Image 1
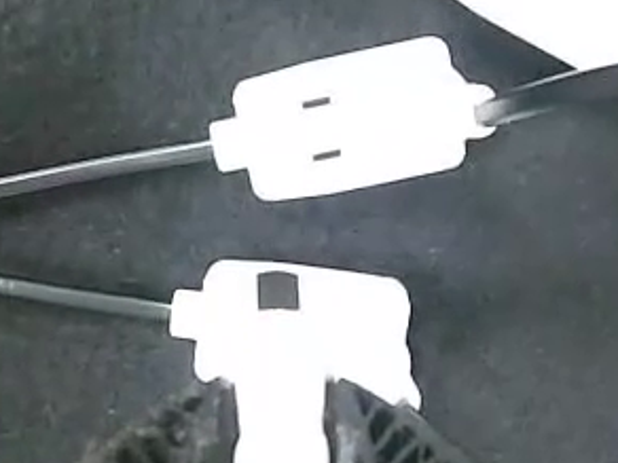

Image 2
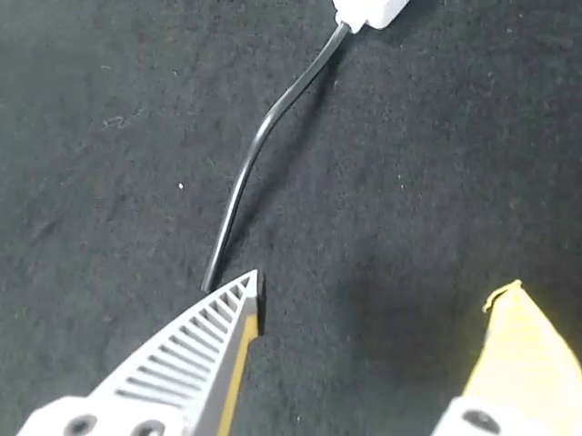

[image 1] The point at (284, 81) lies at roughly 211 mm from the camera.
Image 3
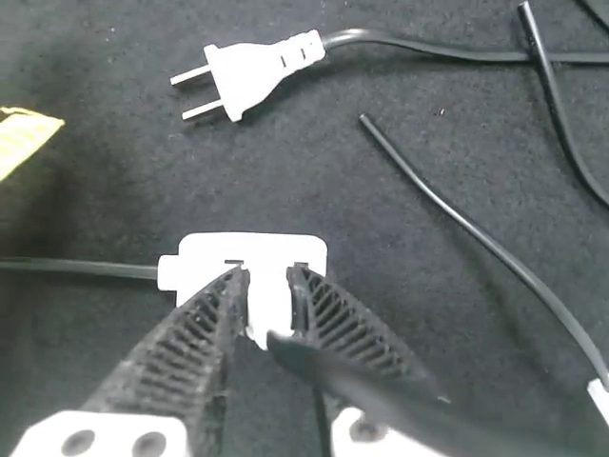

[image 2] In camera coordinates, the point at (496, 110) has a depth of 165 mm.
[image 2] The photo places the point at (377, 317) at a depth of 159 mm.
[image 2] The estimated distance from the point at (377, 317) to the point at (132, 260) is 108 mm.
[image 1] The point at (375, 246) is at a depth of 236 mm.
